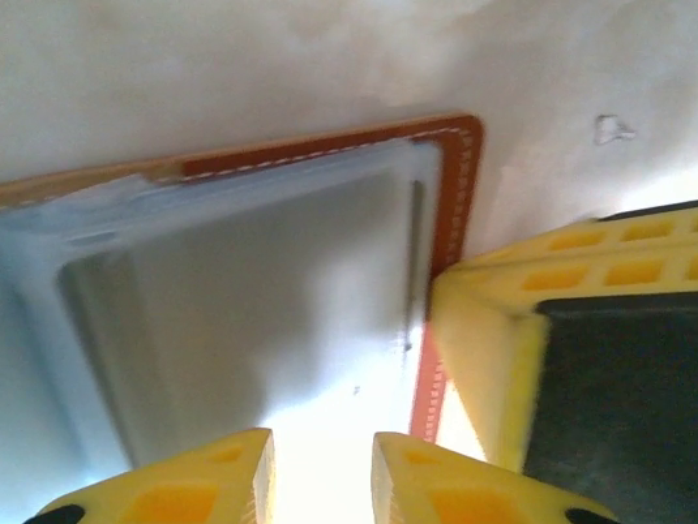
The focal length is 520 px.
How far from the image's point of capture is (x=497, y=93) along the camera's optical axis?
3.95 inches

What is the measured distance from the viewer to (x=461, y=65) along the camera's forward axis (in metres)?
0.093

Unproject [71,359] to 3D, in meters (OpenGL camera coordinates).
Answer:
(-0.043, -0.015, -0.076)

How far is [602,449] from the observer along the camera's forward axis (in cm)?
7.5

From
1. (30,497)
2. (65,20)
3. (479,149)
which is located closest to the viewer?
(65,20)

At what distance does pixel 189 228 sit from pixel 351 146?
0.031 metres

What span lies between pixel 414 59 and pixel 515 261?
0.144 feet

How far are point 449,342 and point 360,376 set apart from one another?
2.2cm

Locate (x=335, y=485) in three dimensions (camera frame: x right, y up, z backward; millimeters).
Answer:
(-3, -57, -130)

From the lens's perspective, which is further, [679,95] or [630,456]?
[679,95]

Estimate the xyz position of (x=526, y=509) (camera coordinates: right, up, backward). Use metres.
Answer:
(0.022, -0.031, -0.066)

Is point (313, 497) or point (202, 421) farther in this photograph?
point (313, 497)

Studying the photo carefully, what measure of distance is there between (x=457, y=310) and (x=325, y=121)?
0.144 ft

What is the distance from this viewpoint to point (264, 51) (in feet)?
0.244

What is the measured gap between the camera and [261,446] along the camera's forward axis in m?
0.081

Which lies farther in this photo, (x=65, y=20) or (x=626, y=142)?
(x=626, y=142)

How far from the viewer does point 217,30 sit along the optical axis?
0.228 feet

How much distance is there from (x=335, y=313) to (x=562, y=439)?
0.045 meters

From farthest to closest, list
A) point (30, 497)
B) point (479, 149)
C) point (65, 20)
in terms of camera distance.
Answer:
point (479, 149), point (30, 497), point (65, 20)

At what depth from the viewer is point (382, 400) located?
4.89 inches

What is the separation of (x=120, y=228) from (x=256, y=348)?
3.4cm

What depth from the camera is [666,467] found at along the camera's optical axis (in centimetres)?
7.0

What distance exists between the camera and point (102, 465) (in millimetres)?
88
